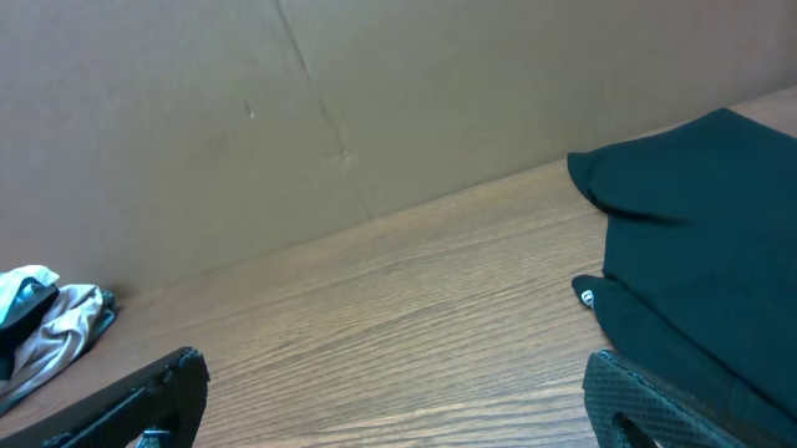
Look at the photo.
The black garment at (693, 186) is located 0.43 m from the end effector's fingertips.
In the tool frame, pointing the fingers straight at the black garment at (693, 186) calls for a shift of 0.29 m to the right and 0.06 m down.
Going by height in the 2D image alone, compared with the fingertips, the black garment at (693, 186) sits higher.
